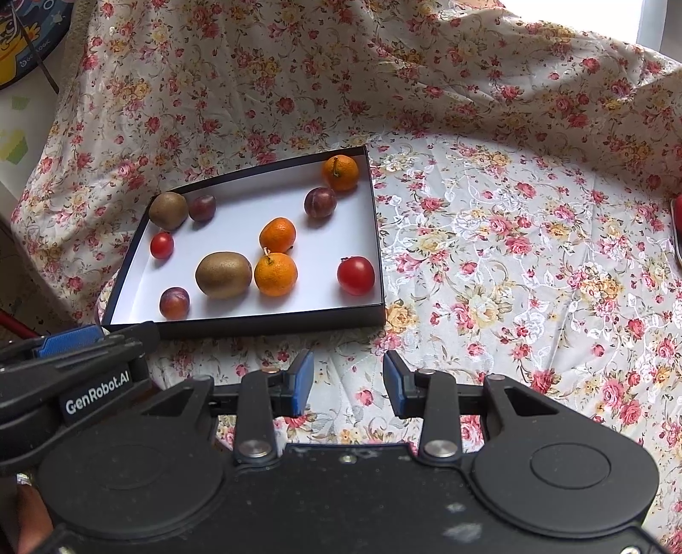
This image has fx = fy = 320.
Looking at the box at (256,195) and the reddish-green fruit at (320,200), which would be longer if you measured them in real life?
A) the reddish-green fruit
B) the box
B)
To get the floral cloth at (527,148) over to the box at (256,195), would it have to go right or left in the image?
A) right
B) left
B)
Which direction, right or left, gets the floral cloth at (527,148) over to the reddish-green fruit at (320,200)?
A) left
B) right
A)
